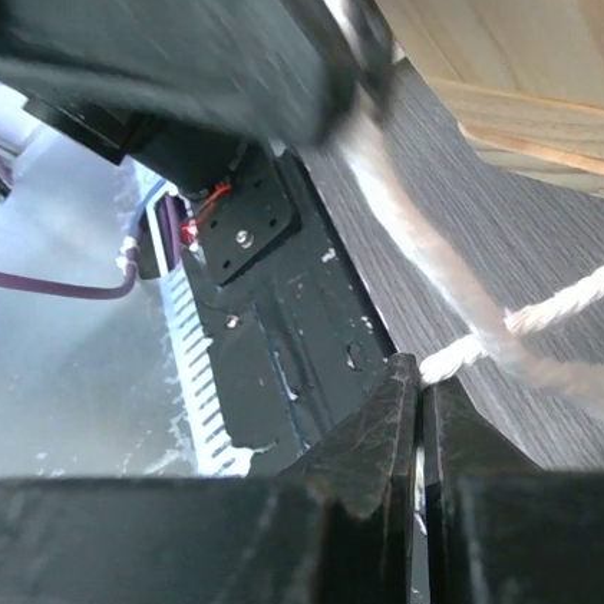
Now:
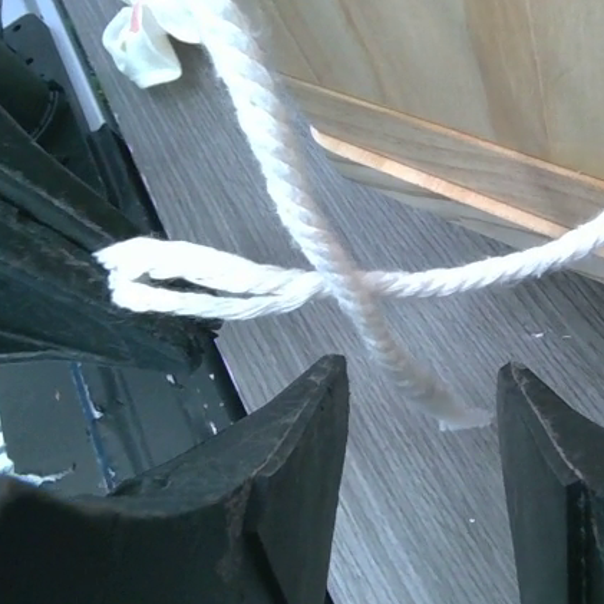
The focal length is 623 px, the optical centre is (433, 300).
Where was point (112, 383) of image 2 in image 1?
[304, 370]
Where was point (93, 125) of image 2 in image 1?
[277, 151]
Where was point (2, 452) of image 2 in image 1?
[222, 429]
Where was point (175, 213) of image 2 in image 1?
[348, 219]
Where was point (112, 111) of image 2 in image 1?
[290, 142]
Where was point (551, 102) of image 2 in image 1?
out of view
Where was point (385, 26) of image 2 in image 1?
[511, 21]
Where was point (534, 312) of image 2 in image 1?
out of view
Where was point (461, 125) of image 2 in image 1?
[588, 100]
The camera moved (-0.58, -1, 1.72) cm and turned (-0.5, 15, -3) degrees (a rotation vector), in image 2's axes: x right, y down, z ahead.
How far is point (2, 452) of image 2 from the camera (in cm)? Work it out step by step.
In image 1: (222, 429)
Lens distortion: too large to triangulate
Depth ≈ 28.3 cm
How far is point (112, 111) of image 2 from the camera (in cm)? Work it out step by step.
In image 1: (290, 142)
Lens distortion: small
Without the rotation = (290, 142) rotated by (0.5, -15, 3) degrees = (112, 107)
Disparity in y = 107 - 111 = -4 px, too small to triangulate
Depth ≈ 36.3 cm
